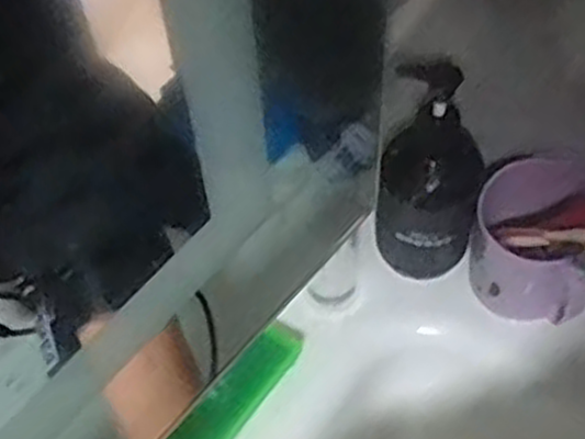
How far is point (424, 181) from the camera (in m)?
0.594
